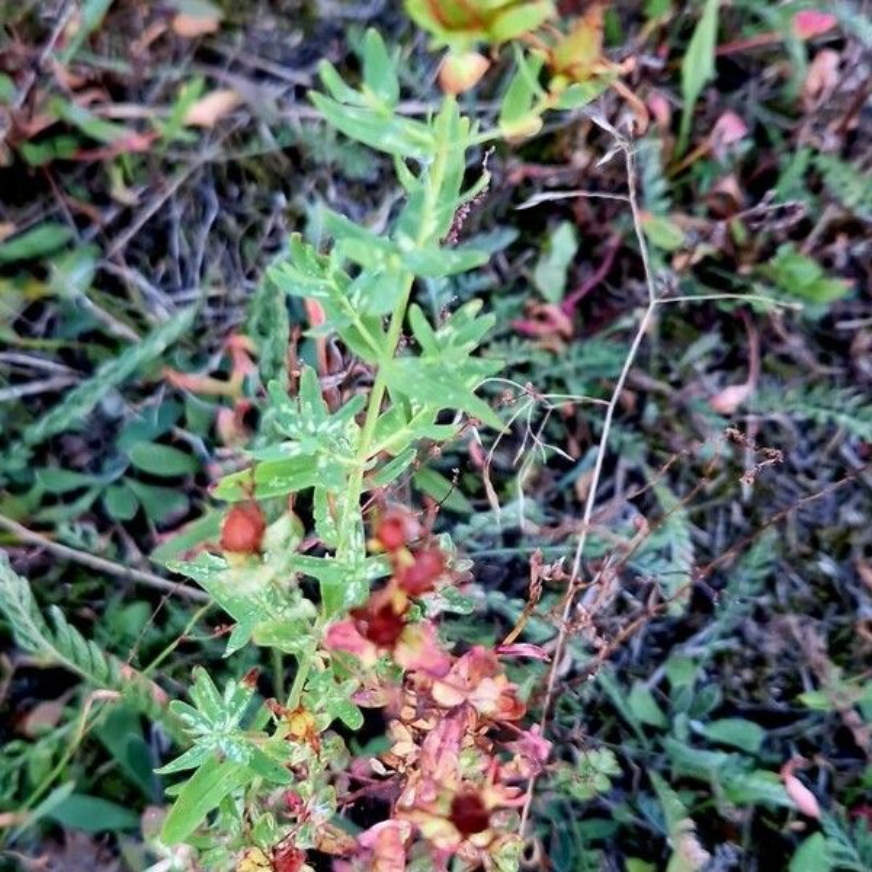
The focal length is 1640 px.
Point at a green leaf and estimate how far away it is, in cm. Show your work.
Position in the image: (106, 380)
Edge pixels: (25, 443), (192, 313)
Apparent size = √((192 - 25)² + (443 - 313)²) = 212 px
Physical size ≈ 3.3 cm
Distance = focal length × physical size / apparent size = 1640 × 3.3 / 212 = 25.5 cm
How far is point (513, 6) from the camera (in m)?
0.156
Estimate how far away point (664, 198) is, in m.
0.289
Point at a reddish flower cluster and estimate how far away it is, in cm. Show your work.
Position in the image: (436, 724)
Edge pixels: (393, 512), (471, 866)
Apparent size = √((471 - 393)² + (866 - 512)²) = 362 px
Physical size ≈ 4.2 cm
Distance = focal length × physical size / apparent size = 1640 × 4.2 / 362 = 19.0 cm
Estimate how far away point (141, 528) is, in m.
0.257
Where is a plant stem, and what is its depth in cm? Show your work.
Position in the image: (388, 358)
Edge pixels: (340, 558), (445, 127)
Apparent size = √((445 - 340)² + (558 - 127)²) = 444 px
Physical size ≈ 4.9 cm
Distance = focal length × physical size / apparent size = 1640 × 4.9 / 444 = 18.1 cm
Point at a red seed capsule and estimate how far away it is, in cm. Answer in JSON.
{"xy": [380, 624], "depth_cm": 17.2}
